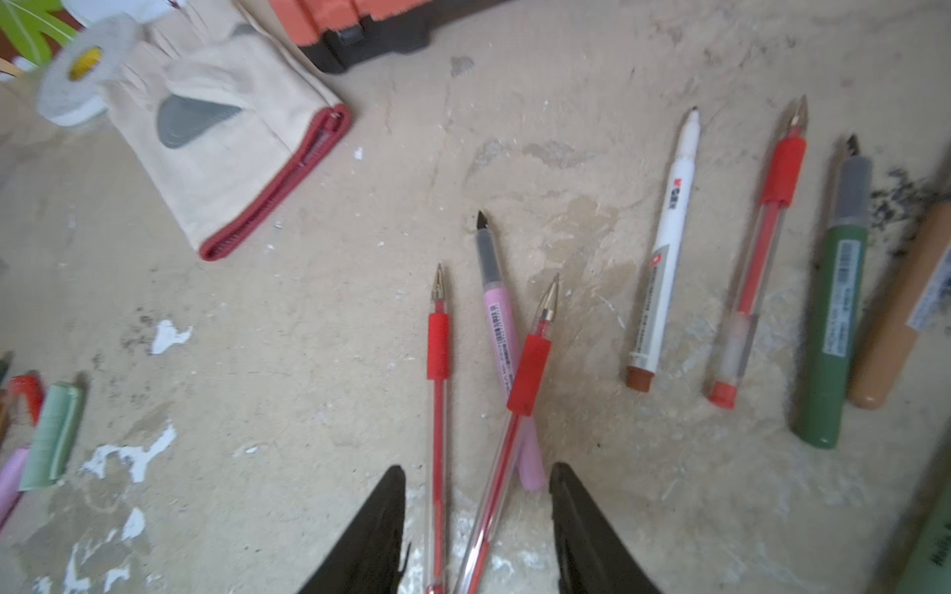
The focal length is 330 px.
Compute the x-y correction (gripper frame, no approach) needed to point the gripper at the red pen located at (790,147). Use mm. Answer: Right by 136 mm and up by 77 mm
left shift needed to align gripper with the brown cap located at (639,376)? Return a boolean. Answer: False
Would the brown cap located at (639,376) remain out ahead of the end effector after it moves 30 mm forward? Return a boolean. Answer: True
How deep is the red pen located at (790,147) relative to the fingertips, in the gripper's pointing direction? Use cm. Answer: About 9.5 cm
